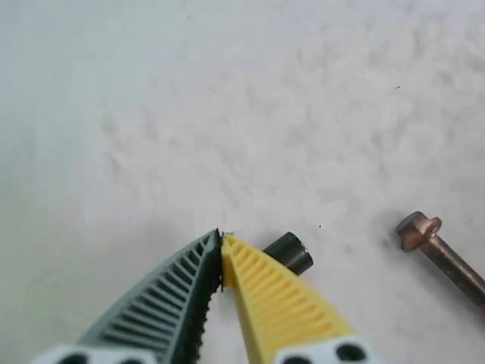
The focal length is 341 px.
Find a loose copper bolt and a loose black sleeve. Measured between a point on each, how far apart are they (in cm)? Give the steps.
Loose copper bolt: at (436, 244), depth ≈ 15.0 cm
Loose black sleeve: at (290, 251), depth ≈ 15.1 cm
Gap across the image ≈ 6.3 cm
Depth gap = 15.1 − 15.0 = 0.1 cm
Straight-line distance = √(gap across the image² + depth gap²) = √(6.3² + 0.1²) = 6.3 cm
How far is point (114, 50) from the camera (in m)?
0.206
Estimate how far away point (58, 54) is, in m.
0.208
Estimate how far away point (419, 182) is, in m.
0.164
